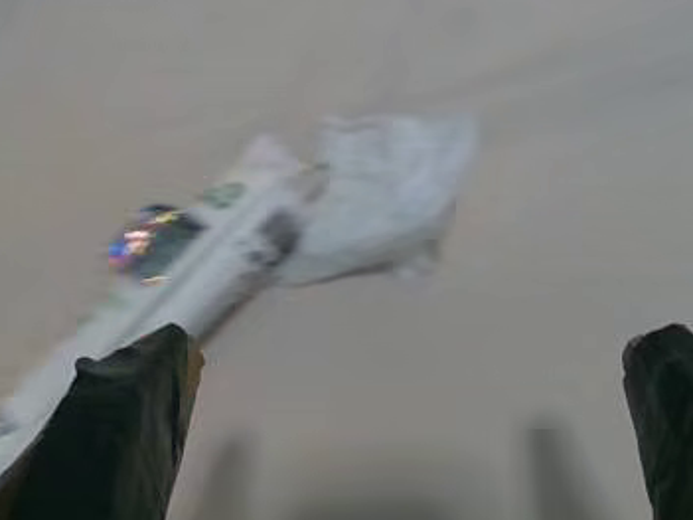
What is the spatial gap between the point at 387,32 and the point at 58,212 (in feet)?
0.397

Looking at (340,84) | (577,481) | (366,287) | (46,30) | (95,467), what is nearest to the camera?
(95,467)

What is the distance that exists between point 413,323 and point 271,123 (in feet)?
0.286

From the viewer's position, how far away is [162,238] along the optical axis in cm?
23.0

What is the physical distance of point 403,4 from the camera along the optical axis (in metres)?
0.268

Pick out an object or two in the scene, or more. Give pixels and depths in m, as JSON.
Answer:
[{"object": "wrapper", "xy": [231, 240], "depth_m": 0.224}]

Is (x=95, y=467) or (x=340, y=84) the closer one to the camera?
(x=95, y=467)

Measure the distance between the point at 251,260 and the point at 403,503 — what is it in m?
0.080

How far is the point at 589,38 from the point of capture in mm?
239

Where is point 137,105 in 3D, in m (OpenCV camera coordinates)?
(-0.072, -0.053, 0.270)

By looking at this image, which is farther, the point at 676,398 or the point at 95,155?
the point at 95,155

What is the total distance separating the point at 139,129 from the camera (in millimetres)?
262

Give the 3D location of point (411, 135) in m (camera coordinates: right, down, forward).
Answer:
(0.019, -0.036, 0.232)

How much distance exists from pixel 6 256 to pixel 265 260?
0.087 metres

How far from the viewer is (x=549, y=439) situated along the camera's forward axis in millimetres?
173

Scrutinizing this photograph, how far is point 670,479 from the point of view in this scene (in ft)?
0.298

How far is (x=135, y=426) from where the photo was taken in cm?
8.0

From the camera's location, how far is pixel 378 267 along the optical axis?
0.685ft
